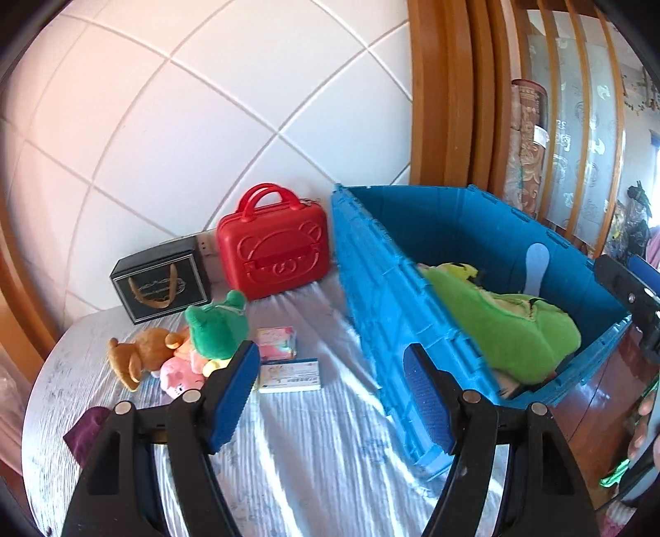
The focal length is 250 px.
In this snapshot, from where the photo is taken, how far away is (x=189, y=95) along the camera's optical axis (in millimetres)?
457

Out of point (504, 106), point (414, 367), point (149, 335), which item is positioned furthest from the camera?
point (504, 106)

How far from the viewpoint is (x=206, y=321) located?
397 mm

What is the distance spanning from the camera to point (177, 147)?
1.720ft

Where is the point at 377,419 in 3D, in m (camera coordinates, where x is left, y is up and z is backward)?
(-0.085, -0.245, -0.395)

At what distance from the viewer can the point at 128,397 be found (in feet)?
1.29

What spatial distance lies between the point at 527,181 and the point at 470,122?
0.52 m

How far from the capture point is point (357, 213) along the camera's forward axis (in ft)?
1.31

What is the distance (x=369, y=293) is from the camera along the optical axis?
0.34m

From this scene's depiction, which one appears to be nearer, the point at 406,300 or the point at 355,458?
the point at 406,300

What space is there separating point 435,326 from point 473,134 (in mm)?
861

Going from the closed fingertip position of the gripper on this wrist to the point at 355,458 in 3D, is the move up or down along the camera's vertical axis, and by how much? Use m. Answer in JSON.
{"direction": "down", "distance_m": 0.254}

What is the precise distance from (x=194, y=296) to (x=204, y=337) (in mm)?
298

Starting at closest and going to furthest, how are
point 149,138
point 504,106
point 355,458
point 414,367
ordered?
point 414,367
point 355,458
point 149,138
point 504,106

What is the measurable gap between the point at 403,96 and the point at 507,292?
68.5cm

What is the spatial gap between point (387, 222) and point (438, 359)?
0.49 m

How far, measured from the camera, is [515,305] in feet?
0.77

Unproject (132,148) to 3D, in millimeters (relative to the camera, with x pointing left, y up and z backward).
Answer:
(534, 355, -462)

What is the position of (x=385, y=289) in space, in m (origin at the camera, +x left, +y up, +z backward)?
(-0.062, -0.011, -0.273)

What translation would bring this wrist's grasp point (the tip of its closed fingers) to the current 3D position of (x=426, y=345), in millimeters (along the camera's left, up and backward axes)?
(-82, -20, -66)

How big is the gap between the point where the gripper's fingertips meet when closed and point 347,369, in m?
0.38

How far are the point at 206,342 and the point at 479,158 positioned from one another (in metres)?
0.99

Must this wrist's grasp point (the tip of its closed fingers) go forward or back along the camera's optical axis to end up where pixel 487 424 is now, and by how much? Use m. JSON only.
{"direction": "back", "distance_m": 0.073}

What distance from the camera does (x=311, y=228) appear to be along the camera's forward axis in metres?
0.64

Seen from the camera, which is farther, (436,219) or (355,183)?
(355,183)

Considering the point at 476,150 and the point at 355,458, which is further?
the point at 476,150

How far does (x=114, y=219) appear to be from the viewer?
21.04 inches
